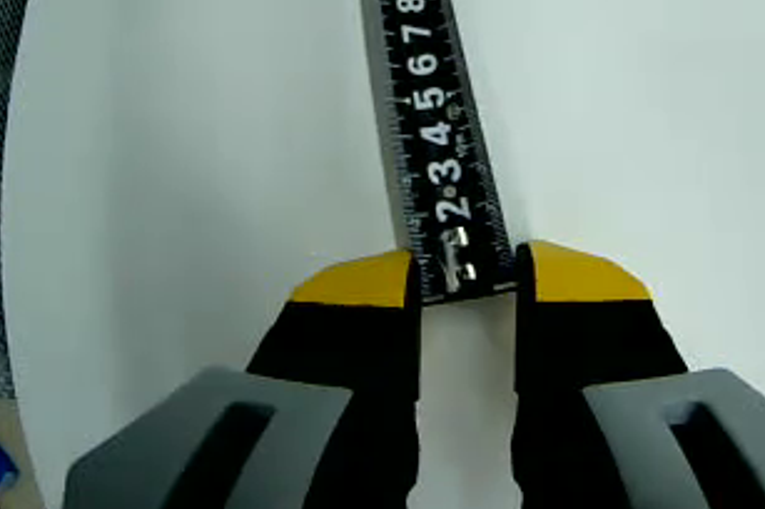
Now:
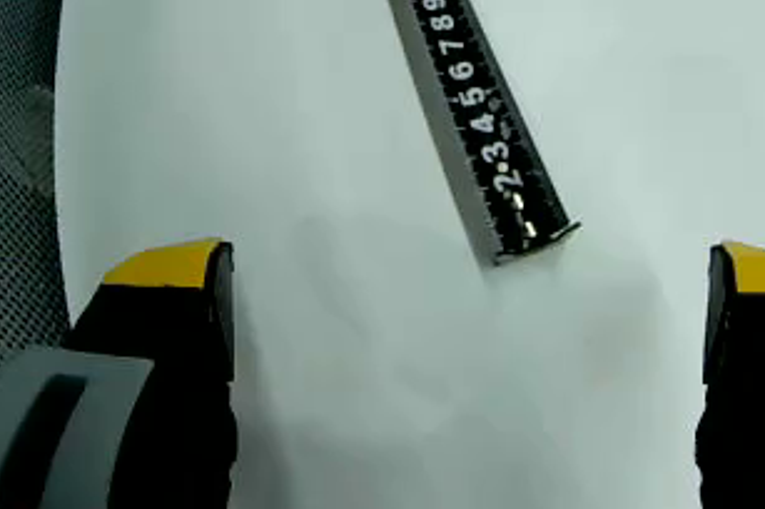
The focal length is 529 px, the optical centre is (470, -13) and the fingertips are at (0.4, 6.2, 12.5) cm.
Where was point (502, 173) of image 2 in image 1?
[447, 199]
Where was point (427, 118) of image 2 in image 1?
[376, 116]
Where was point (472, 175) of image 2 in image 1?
[409, 197]
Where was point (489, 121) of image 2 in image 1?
[444, 131]
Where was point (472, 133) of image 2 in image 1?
[419, 144]
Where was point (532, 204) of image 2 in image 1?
[477, 244]
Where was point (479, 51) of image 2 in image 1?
[447, 42]
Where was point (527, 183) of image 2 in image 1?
[475, 217]
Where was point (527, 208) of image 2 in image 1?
[470, 247]
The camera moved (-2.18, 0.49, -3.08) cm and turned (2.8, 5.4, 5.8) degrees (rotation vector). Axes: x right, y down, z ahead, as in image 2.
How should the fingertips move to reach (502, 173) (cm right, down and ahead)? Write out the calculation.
Same point in image 1: (447, 199)
Lens distortion: small
Corrected for the turn = (447, 199) rotated by (-2.8, -5.4, -5.8) degrees = (419, 235)
Parallax in x = 419 - 502 = -83 px
Pixels from centre = 419 - 470 = -51 px
Depth = (focal length * move right - pixels from centre * move ahead) / parallax = (529 * (-2.18) - (-51) * (-3.08)) / (-83) = (-1153.22 - 157.08) / (-83) = -1310.3 / (-83) = 15.8 cm
Right of the camera ≈ 1.0 cm
Down from the camera ≈ 5.8 cm
Offset = (right, down, depth) - fingertips = (1.0, 5.8, 15.8) - (0.4, 6.2, 12.5) = (0.6, -0.4, 3.3) cm
Would the fingertips close on that exact spot? no
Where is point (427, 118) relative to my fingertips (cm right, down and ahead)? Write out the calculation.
Same point in image 1: (376, 116)
Lens distortion: small
Corrected for the turn = (376, 116) rotated by (-2.8, -5.4, -5.8) degrees = (337, 158)
Parallax in x = 337 - 427 = -90 px
Pixels from centre = 337 - 470 = -133 px
Depth = (focal length * move right - pixels from centre * move ahead) / parallax = (529 * (-2.18) - (-133) * (-3.08)) / (-90) = (-1153.22 - 409.64) / (-90) = -1562.86 / (-90) = 17.4 cm
Right of the camera = (x - centre x) * depth / focal length = (427 - 470) * 17.4 / 529 = -1.4 cm
Down from the camera = (y - centre y) * depth / focal length = (118 - (-13)) * 17.4 / 529 = 4.3 cm
Offset = (right, down, depth) - fingertips = (-1.4, 4.3, 17.4) - (0.4, 6.2, 12.5) = (-1.8, -1.9, 4.9) cm
Would the fingertips close on that exact spot? no
